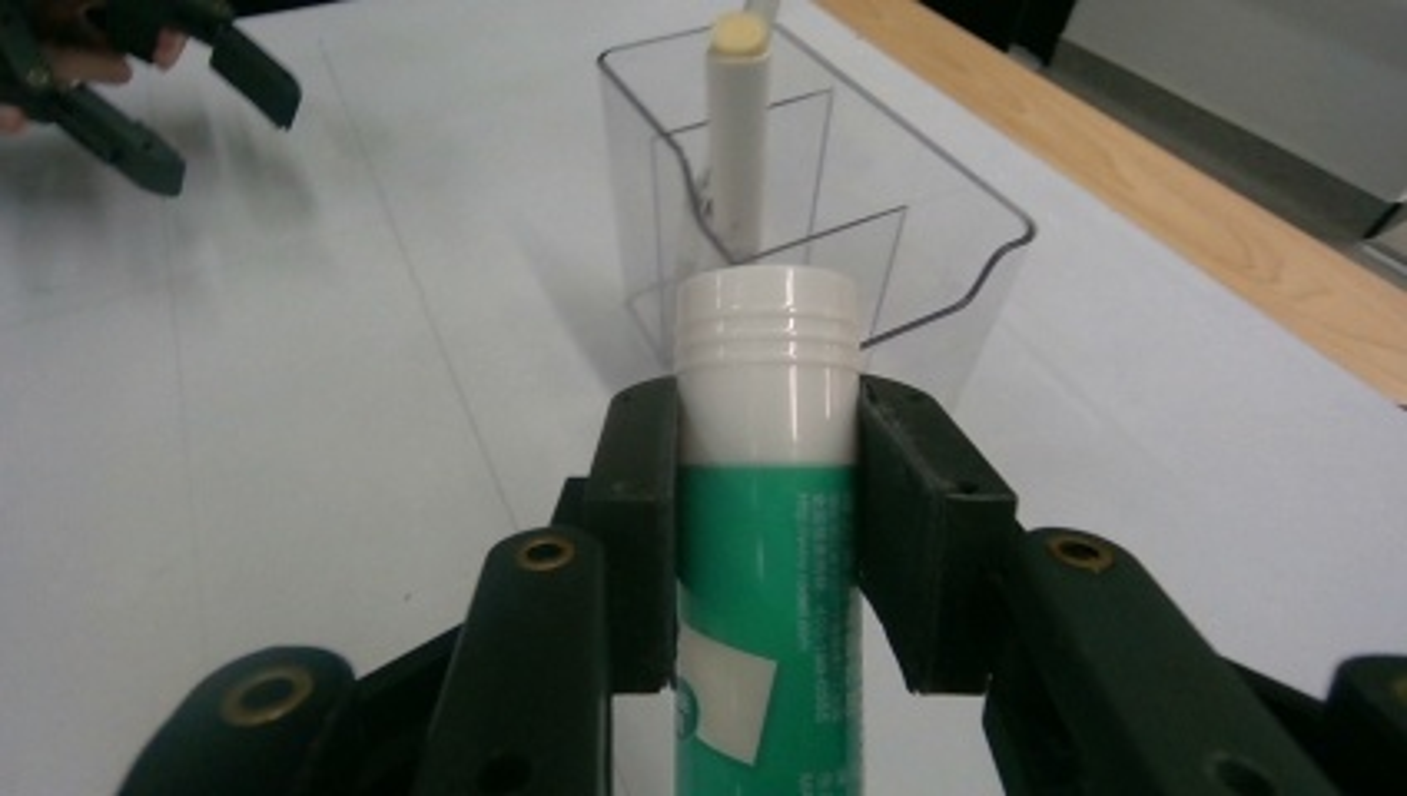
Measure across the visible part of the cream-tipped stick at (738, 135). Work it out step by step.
Physical span ≈ 1.2 cm
Edges: (708, 135), (764, 135)
Apparent span = 764 - 708 = 56 px
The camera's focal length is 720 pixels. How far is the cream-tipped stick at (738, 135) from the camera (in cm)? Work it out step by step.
Distance from the camera = focal length * physical span / apparent span = 720 * 1.2 / 56 = 15.4 cm
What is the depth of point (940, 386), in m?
0.194
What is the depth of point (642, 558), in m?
0.075
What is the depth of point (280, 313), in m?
0.289
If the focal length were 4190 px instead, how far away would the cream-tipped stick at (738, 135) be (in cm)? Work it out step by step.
Distance from the camera = focal length * physical span / apparent span = 4190 * 1.2 / 56 = 89.8 cm
